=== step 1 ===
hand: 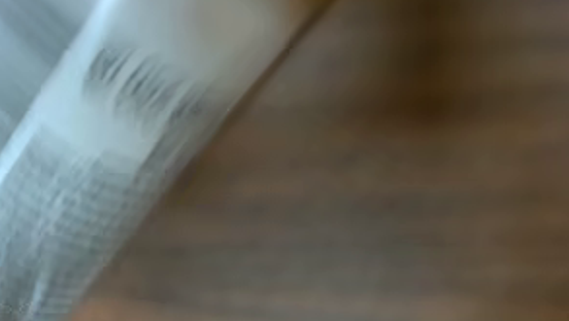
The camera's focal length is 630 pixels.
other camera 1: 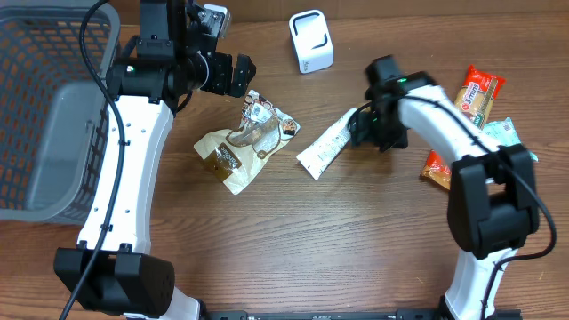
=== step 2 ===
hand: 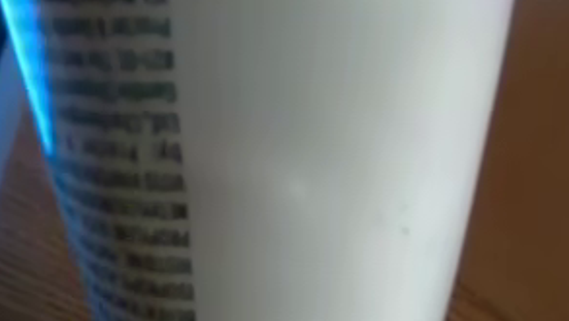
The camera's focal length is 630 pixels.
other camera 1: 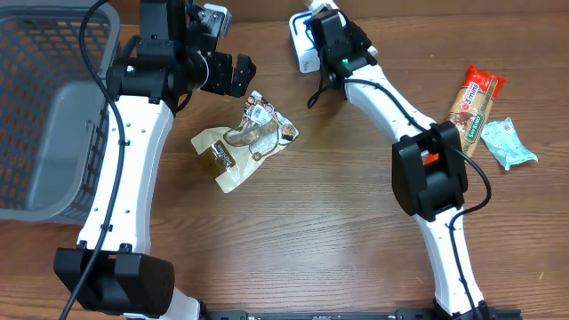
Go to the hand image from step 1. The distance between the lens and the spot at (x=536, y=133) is 0.111 metres.
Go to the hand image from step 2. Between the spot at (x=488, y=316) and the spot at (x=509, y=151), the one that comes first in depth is the spot at (x=509, y=151).
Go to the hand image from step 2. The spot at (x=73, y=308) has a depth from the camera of 0.172 metres.
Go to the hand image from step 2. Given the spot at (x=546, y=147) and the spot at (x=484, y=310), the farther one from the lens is the spot at (x=484, y=310).
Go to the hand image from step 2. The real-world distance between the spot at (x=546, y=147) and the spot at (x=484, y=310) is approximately 0.126 metres.
